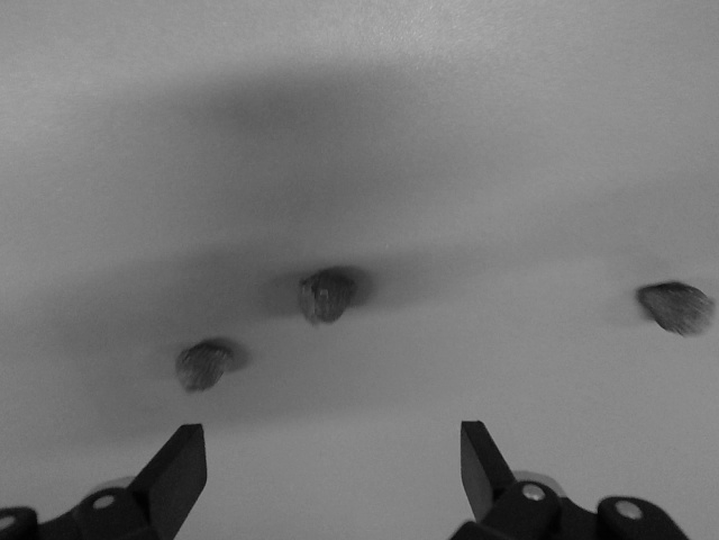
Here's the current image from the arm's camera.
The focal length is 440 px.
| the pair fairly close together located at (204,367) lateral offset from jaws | left: 9.4 cm |
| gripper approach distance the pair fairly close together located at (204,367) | 12.7 cm |
